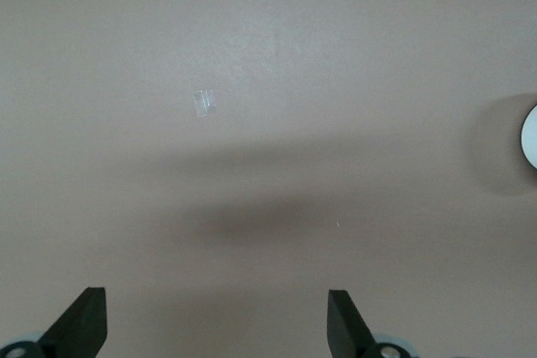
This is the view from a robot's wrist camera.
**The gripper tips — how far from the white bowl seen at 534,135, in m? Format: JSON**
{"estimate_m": 0.444}

